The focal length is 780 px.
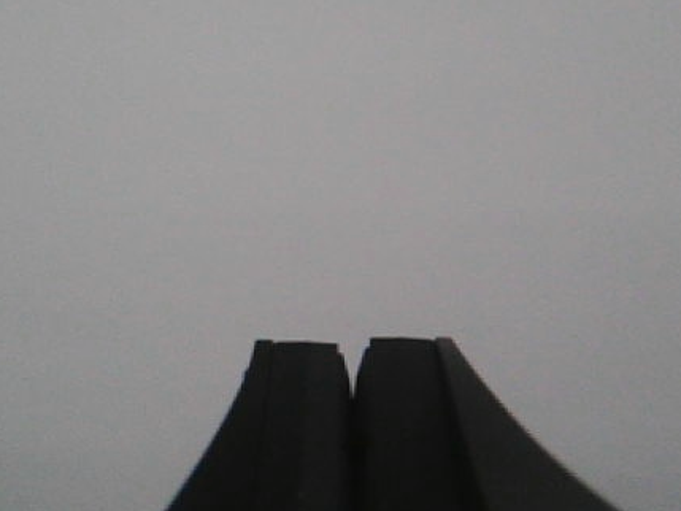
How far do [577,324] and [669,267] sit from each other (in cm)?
10.7

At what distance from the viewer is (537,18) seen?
74.1cm

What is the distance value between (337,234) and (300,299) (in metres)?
0.075

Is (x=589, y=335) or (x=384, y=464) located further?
(x=589, y=335)

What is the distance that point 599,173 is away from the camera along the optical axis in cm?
76.5

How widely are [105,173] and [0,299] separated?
6.45 inches

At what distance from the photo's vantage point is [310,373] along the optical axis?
0.100 metres

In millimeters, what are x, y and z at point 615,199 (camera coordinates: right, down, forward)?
(272, -56, 769)

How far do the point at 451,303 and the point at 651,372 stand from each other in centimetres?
21.3

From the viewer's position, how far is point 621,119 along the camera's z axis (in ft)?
2.481

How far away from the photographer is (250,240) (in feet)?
2.552

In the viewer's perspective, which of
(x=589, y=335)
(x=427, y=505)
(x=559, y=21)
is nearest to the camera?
(x=427, y=505)

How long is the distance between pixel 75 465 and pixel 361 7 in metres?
0.545

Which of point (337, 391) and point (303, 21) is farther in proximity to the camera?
point (303, 21)

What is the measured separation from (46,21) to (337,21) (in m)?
0.280

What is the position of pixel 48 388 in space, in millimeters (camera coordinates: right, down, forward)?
(-293, 132, 806)

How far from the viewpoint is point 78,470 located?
2.705ft

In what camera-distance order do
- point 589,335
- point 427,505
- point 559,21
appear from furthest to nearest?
point 589,335
point 559,21
point 427,505

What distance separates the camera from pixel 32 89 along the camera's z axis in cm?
75.2

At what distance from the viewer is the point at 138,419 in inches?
32.04

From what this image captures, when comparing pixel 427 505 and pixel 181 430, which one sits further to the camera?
pixel 181 430

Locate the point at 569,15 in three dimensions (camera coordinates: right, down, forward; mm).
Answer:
(222, -234, 741)

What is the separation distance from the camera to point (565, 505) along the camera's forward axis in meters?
0.076
